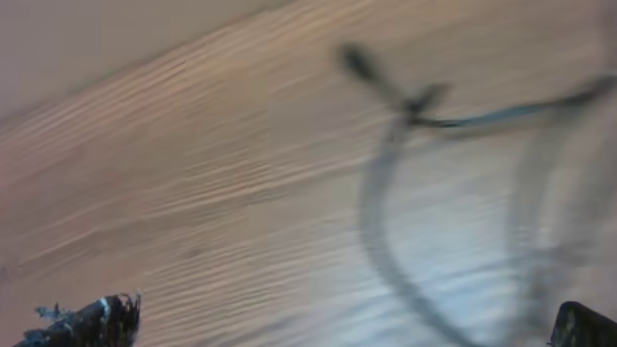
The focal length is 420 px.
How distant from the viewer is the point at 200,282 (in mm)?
308

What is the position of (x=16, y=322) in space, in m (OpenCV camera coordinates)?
(-0.231, 0.119, 0.359)

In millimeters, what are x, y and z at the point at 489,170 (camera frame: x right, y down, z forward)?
(114, -2, 256)

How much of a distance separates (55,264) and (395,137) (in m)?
0.294

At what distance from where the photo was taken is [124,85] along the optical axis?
0.411m

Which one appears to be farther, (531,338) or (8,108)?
(8,108)

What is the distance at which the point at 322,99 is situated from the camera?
321mm

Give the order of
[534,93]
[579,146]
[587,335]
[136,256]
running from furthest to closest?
1. [136,256]
2. [534,93]
3. [579,146]
4. [587,335]

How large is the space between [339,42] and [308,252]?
16.6 centimetres

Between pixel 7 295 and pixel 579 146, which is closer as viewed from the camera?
pixel 579 146

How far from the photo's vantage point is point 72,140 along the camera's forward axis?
411mm

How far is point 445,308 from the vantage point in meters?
0.239

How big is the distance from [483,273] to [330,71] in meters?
0.185

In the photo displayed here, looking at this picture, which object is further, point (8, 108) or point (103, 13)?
point (8, 108)

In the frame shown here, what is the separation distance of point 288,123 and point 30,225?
25.1cm

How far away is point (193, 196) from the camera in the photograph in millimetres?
336

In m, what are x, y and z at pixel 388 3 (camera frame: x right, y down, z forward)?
(0.064, -0.136, 0.329)

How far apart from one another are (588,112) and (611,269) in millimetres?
95

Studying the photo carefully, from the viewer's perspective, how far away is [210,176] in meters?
0.337

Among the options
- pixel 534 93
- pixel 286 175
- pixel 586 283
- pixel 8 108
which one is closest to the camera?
pixel 586 283

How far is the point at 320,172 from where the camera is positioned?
0.301 meters

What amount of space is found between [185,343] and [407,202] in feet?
0.581

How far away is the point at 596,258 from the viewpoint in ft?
0.713
